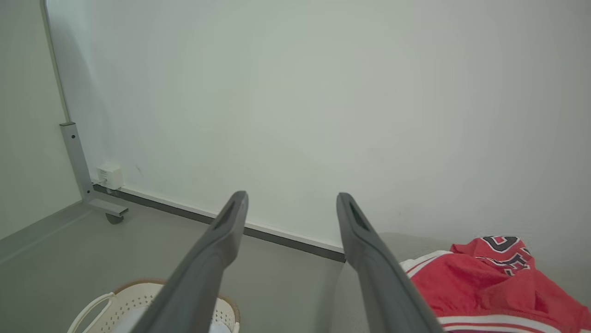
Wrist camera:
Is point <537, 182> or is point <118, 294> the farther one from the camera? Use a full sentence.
Checking point <537, 182> against point <118, 294>, the farther from the camera turns out to be point <537, 182>.

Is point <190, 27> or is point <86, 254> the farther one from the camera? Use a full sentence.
Checking point <190, 27> against point <86, 254>, the farther from the camera turns out to be point <86, 254>.

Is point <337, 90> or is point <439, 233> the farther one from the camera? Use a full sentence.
Checking point <337, 90> against point <439, 233>, the farther from the camera turns out to be point <439, 233>.

